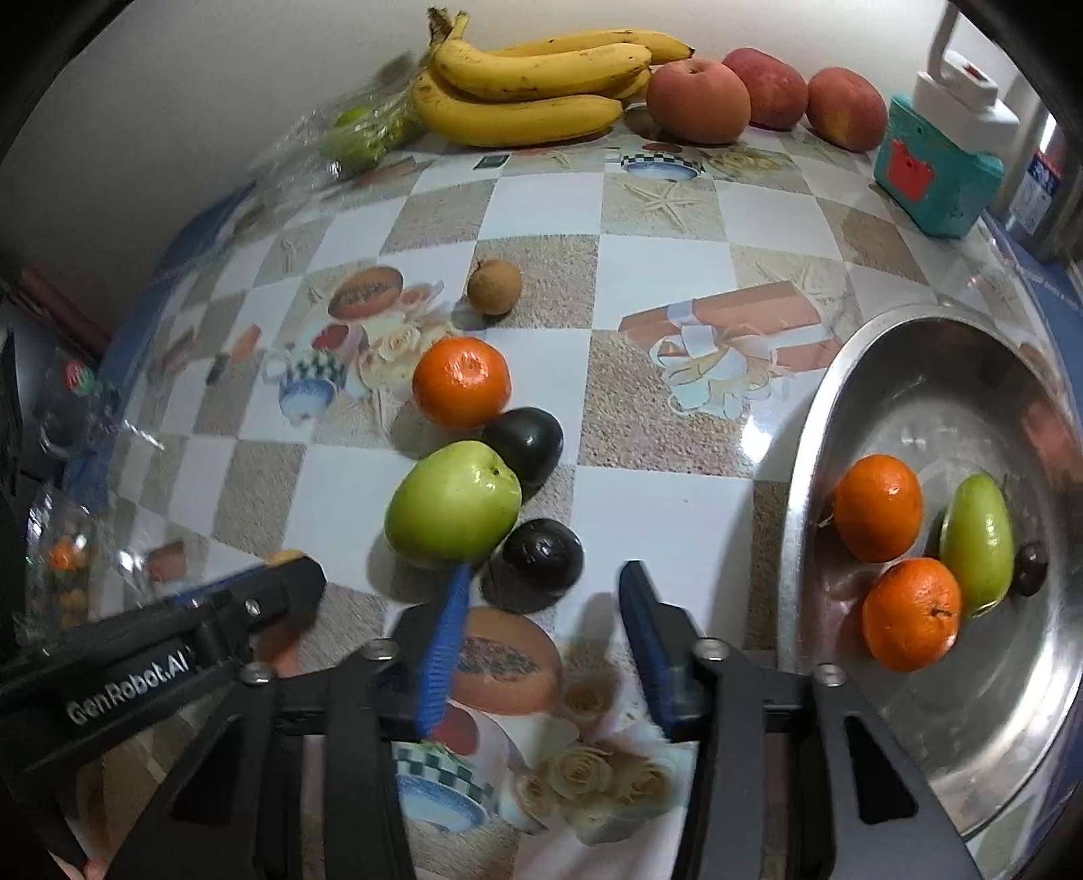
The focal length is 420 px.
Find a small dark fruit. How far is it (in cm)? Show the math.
Location: (543, 551)
Endpoints: (518, 526), (571, 585)
Apparent size = sqrt((571 - 518)^2 + (585 - 526)^2) = 79 px
Real size: about 2.5 cm
Distance = focal length * real size / apparent size = 420 * 2.5 / 79 = 13.3 cm
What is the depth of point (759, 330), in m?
0.15
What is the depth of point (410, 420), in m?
0.18
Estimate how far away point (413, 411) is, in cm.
17.7
